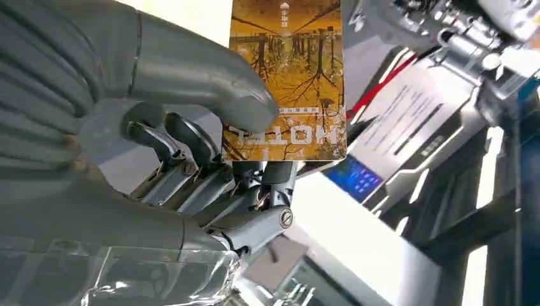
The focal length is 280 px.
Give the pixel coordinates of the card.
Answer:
(290,76)

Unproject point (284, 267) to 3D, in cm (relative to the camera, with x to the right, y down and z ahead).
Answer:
(7.1, 55.7, 136.5)

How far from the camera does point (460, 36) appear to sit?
5.595ft

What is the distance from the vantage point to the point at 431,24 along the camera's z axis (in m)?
1.794

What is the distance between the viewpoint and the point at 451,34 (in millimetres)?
1735

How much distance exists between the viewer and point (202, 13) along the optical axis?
0.471 m

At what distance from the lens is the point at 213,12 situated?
49.1cm

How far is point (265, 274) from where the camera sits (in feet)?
4.462

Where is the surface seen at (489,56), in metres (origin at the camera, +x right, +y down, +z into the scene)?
(1.332, -0.603, 1.659)

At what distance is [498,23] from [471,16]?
6.21 inches

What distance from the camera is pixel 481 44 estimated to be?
1.661 metres

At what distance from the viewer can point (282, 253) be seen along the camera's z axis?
1.437 meters
